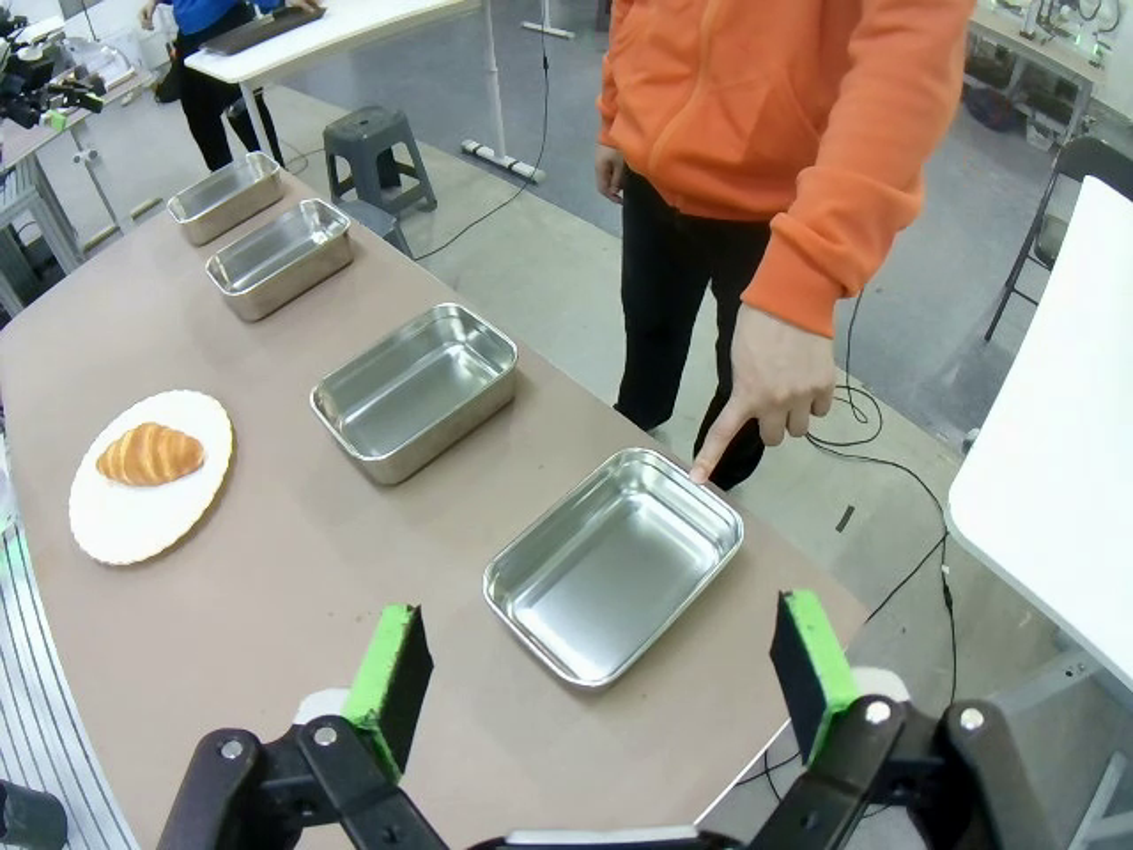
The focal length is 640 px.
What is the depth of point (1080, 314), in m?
0.700
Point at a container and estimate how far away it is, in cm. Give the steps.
Location: (615, 560)
Edge pixels: (556, 504), (673, 621)
Span in pixels = sqrt((673 - 556)**2 + (621 - 504)**2) = 165 px
Real span ~ 13.2 cm
Depth = focal length * real span / span in pixels = 640 * 13.2 / 165 = 51.2 cm
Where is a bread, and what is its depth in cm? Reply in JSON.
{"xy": [151, 454], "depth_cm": 55.6}
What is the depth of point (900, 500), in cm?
154.8
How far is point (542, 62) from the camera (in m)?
3.328
